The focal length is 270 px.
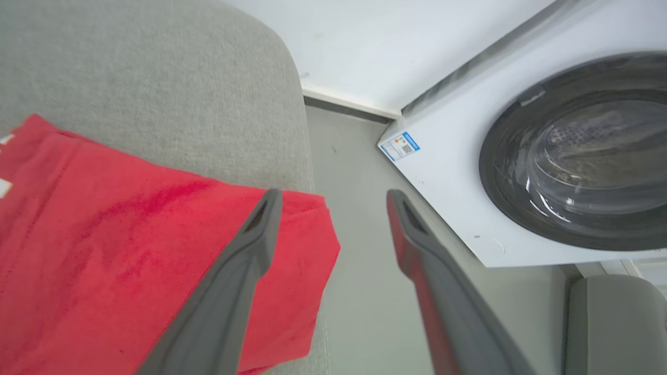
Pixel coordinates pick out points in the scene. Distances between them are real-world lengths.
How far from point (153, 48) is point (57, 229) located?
0.163 meters

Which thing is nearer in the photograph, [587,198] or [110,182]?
[110,182]

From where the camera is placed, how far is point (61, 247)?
132 mm

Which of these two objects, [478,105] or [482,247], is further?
[482,247]

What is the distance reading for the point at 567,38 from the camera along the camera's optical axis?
16.36 inches

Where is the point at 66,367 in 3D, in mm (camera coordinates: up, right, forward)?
(-89, -132, 122)

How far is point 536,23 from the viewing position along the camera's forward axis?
48.7 centimetres

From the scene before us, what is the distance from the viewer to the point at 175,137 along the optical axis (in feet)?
0.674

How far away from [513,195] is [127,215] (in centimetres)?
75.3

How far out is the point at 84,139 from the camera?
15.2 cm

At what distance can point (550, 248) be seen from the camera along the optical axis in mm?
713

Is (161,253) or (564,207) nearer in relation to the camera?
(161,253)

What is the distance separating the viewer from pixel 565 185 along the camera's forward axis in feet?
1.894

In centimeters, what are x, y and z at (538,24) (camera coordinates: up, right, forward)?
(30.6, 38.5, 48.2)

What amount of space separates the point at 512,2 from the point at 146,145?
0.640 meters

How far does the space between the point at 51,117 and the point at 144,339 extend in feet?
0.505

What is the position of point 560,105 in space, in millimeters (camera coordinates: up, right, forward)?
(151, 418, 481)

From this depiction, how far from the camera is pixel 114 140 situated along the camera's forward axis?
180 mm

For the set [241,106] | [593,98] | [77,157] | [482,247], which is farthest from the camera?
[482,247]

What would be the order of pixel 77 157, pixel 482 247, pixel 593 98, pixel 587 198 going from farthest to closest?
pixel 482 247 → pixel 587 198 → pixel 593 98 → pixel 77 157

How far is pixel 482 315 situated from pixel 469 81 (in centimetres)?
62.9

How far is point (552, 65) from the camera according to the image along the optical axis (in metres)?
0.457

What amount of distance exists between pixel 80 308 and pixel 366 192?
598 mm
